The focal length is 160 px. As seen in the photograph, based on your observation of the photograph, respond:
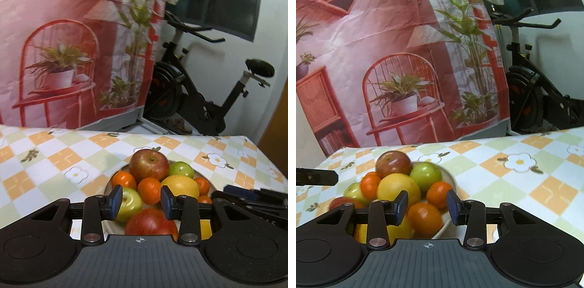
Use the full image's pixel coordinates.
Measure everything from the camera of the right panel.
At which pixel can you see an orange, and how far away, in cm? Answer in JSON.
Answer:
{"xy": [425, 218], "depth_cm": 16.3}

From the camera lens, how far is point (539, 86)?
0.918m

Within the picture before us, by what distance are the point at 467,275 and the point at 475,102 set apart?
1053 millimetres

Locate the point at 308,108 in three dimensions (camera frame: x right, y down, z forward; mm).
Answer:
(-666, -200, 641)

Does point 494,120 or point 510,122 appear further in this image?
point 510,122

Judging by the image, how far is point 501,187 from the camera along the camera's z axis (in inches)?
8.62

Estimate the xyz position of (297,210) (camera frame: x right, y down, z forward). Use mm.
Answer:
(-352, 159, 272)

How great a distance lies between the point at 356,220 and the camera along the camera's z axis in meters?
0.080

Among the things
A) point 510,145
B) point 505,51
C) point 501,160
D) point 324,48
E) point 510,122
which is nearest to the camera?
point 501,160

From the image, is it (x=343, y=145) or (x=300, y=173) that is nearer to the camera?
(x=300, y=173)

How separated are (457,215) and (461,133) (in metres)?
0.971

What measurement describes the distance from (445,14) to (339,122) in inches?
34.17

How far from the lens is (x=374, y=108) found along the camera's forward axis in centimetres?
80.1

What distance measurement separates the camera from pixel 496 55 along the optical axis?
961 millimetres

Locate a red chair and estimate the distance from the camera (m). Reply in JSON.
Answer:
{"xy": [401, 99], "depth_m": 0.842}

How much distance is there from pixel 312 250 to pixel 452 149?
33.1 cm

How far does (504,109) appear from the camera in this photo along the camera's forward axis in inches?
44.32

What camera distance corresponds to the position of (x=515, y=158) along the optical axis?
0.880 feet

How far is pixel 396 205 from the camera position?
3.98 inches
